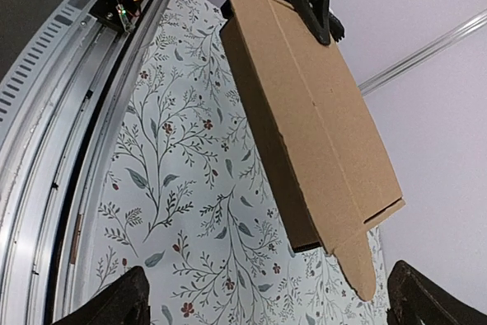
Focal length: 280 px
**Question:** gripper has to go right for the floral cloth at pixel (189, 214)? Yes or no?
**Answer:** No.

**Question:** Looking at this frame, should the TCP go left to align with the cardboard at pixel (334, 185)? Yes or no?
**Answer:** No.

**Question:** Give the vertical distance between the gripper's pointing direction and the cardboard in the hand-mounted camera view. Give it in cm. Digits only. Positive means up.
**Answer:** 0.7

**Question:** How far should I advance the hand so its fingertips are level with the floral cloth in cm? Digits only.
**Answer:** 21.7

